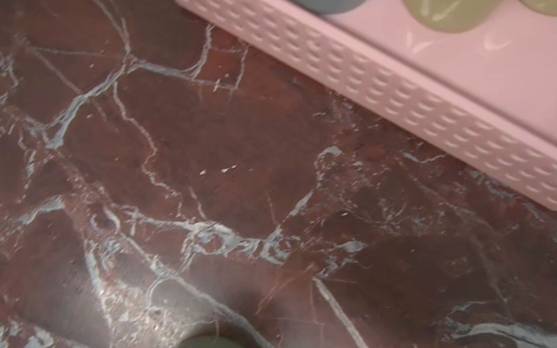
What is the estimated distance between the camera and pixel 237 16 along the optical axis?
0.770 ft

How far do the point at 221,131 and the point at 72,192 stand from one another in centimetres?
11.0

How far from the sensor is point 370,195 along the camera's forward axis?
0.24 metres

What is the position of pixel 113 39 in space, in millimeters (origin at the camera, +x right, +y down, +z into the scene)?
(-121, -94, 278)

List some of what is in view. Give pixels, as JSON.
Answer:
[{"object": "pink basket", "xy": [470, 129]}]

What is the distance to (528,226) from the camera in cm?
23.1

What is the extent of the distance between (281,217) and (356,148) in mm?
70

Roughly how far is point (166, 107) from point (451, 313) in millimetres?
240

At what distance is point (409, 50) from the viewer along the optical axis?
25.8cm

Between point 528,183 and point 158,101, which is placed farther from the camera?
point 158,101

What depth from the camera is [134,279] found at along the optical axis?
0.810ft

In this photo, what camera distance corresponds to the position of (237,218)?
0.25 metres

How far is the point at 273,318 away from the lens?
0.23m

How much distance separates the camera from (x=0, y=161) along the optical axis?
10.56 inches

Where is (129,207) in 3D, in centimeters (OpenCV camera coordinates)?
(-10.2, 2.2, 25.5)

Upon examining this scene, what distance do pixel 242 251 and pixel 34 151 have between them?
16.2 cm

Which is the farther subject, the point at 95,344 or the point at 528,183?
the point at 95,344

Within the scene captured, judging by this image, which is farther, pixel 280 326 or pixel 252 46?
pixel 252 46
